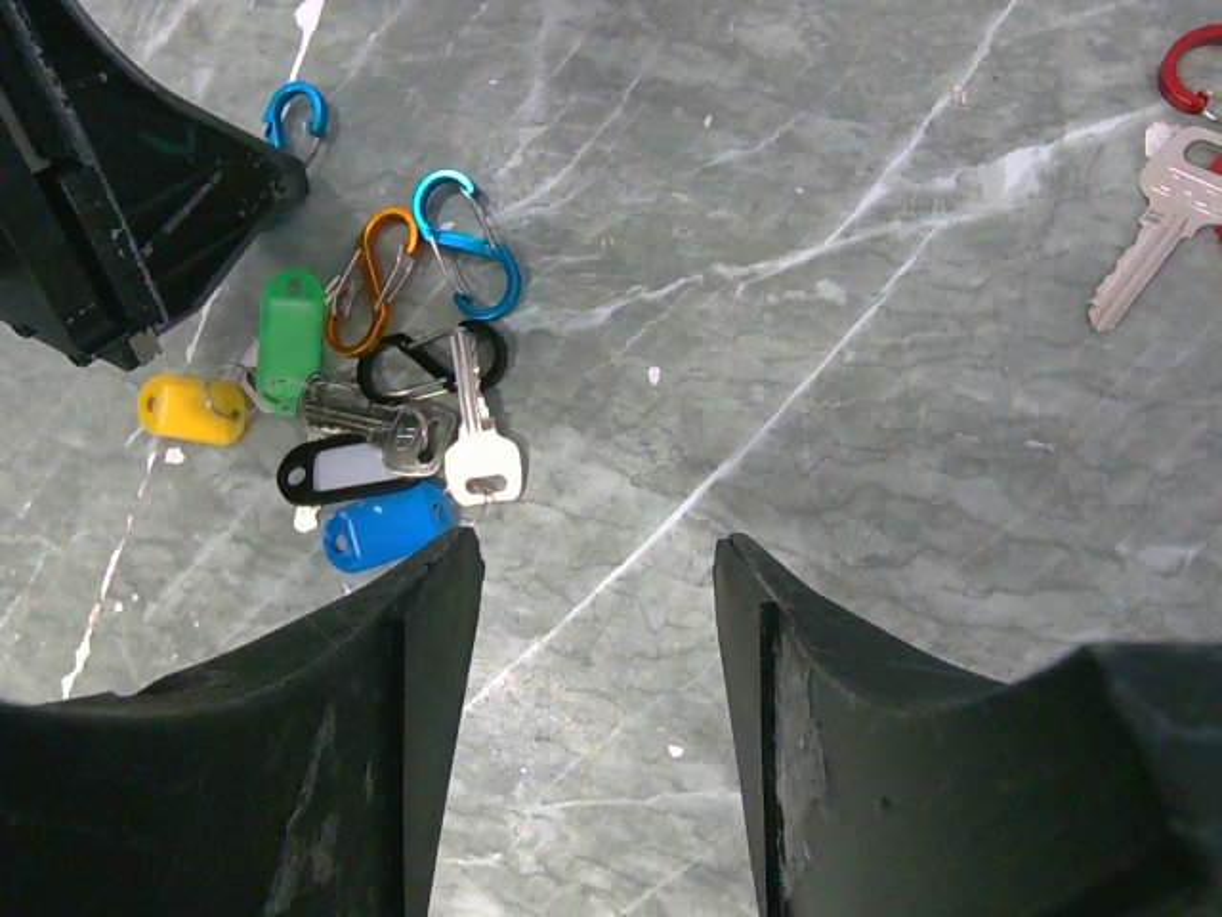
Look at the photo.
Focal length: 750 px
With col = 1 - int(2 * x / width), which index would the silver key near 1180,191 get, column 1 or column 0? Answer: Column 0
Scanning the photo from the right edge inward, does the silver key near 1180,191 show up later than the yellow tag near 205,411? Answer: No
If this image were a map with north pointing down, which of the yellow tag near 205,411 or the silver key near 1180,191 would lie further north? Answer: The yellow tag
In the picture, is moving to the yellow tag near 205,411 from the centre a move away from or towards the left edge? Answer: Towards
Would someone who claims the green tag near 294,300 lies right of the image centre be mistaken? Answer: Yes
If the green tag near 294,300 gets towed away from the middle of the image, which side goes last, left or right? Answer: Right
